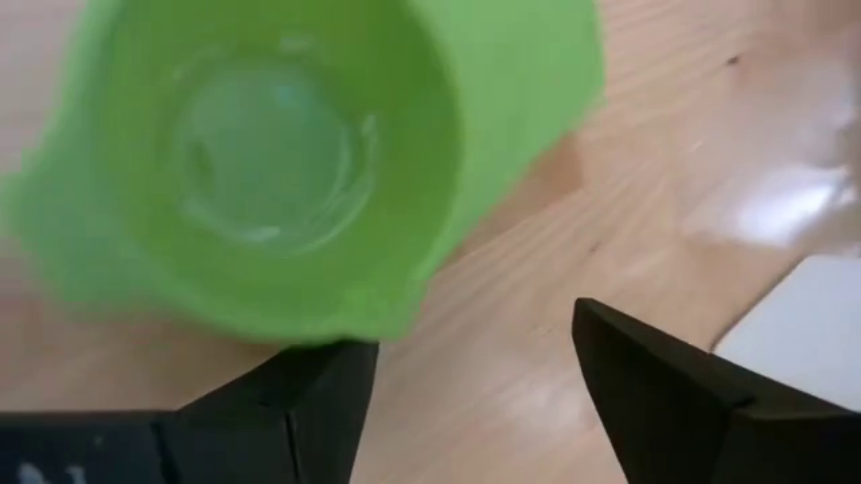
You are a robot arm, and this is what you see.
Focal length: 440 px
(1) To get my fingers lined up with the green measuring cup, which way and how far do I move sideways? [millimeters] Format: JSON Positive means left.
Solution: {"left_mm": 39}
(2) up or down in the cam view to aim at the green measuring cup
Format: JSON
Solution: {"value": "up"}
